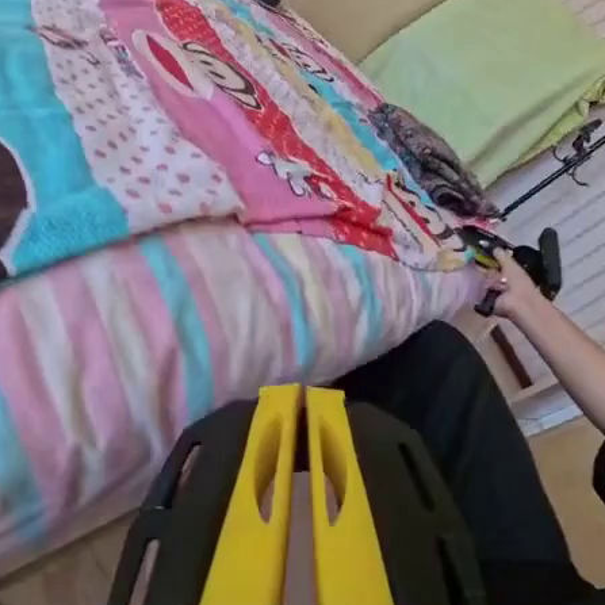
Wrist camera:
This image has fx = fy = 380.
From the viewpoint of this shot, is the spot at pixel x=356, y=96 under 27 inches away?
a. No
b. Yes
a
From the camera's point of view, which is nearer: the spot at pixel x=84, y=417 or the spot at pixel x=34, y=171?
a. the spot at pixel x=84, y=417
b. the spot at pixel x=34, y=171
a
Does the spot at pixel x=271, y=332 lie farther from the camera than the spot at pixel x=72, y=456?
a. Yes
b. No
a
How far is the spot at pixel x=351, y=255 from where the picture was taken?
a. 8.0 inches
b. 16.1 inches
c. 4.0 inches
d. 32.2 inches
b
